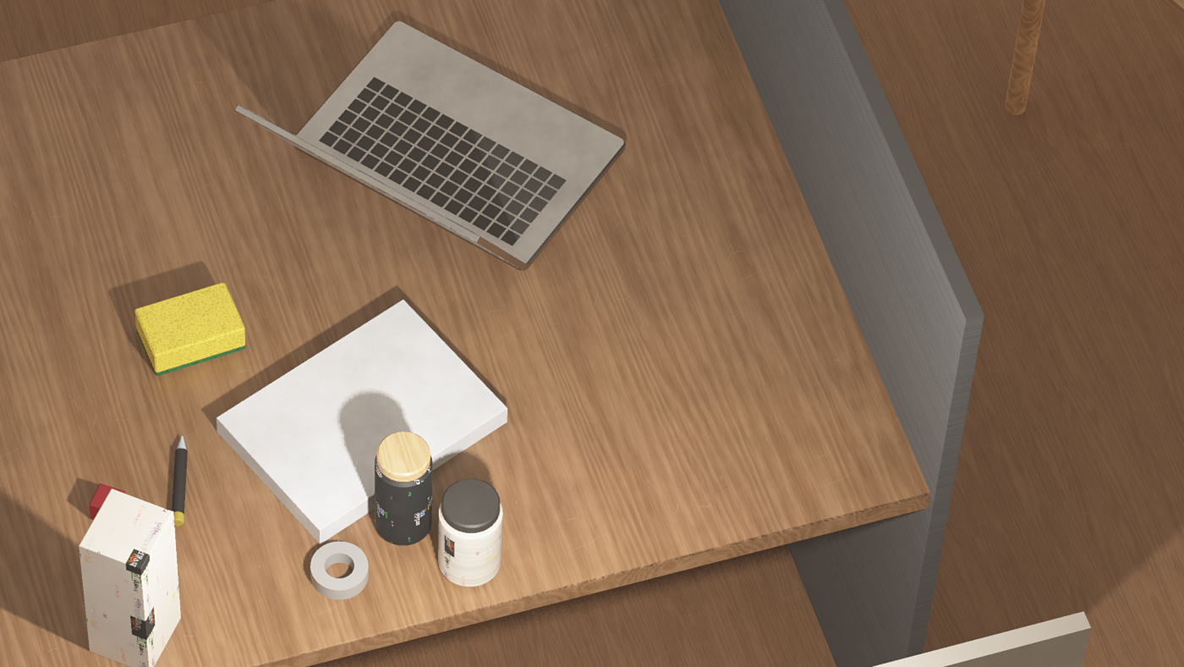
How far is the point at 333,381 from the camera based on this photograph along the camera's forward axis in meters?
5.01

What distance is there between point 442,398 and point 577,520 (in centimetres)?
20.3

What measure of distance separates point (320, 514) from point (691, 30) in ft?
2.65

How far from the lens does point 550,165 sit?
17.097 feet

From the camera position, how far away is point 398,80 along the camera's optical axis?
17.301 ft

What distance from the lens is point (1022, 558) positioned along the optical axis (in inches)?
223.52

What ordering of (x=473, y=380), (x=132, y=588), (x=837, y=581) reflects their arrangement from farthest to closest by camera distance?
(x=837, y=581)
(x=473, y=380)
(x=132, y=588)

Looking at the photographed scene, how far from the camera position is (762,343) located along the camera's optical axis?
16.714 ft

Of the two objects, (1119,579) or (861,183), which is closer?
(861,183)

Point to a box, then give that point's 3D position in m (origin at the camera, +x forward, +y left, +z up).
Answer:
(352,412), at (4.987, 0.260, -0.086)

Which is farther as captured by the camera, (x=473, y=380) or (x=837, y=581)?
(x=837, y=581)

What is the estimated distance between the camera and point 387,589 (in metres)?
4.89

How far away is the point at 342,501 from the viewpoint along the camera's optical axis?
16.143ft

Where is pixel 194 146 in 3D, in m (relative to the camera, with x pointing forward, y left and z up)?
(5.224, 0.451, 0.213)

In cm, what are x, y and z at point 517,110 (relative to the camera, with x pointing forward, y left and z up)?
(525.5, 8.6, 25.5)

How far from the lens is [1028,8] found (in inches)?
232.25

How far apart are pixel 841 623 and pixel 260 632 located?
916 mm

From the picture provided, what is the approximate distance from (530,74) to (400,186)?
8.99 inches
